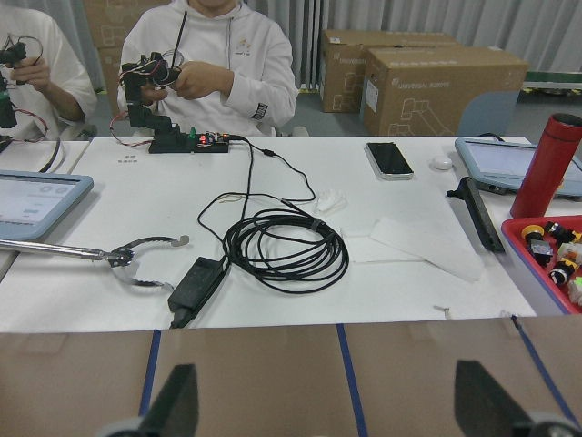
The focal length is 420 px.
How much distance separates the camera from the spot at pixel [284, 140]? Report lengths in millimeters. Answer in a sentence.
Seen from the camera, the spot at pixel [284, 140] lies at a depth of 1128 mm.
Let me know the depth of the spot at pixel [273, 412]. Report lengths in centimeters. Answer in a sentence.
The spot at pixel [273, 412] has a depth from the camera of 46.4 cm.
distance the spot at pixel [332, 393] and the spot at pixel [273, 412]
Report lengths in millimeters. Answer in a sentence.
The direct distance between the spot at pixel [332, 393] and the spot at pixel [273, 412] works out to 71 mm.
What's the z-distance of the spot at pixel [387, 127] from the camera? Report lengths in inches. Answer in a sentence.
The spot at pixel [387, 127] has a depth from the camera of 103.1 in.
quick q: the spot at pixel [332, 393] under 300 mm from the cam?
nope
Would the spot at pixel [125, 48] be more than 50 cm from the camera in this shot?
yep
